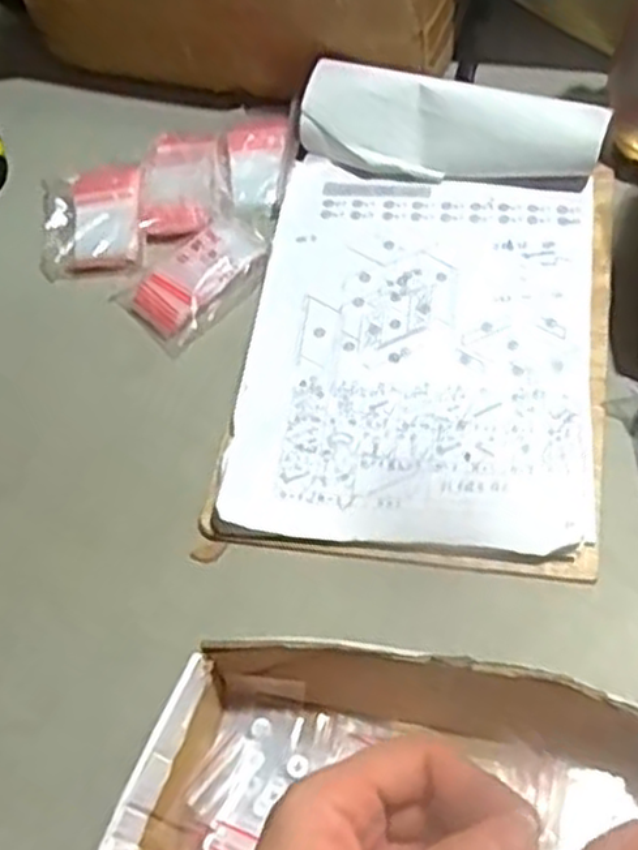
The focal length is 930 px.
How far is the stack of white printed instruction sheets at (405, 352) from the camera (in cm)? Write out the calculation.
Endpoints: (405, 73), (405, 564)
Actual size ≈ 30.7 cm
Apparent size = 564 - 73 = 491 px
Depth = focal length · actual size / apparent size = 930 · 30.7 / 491 = 58.1 cm
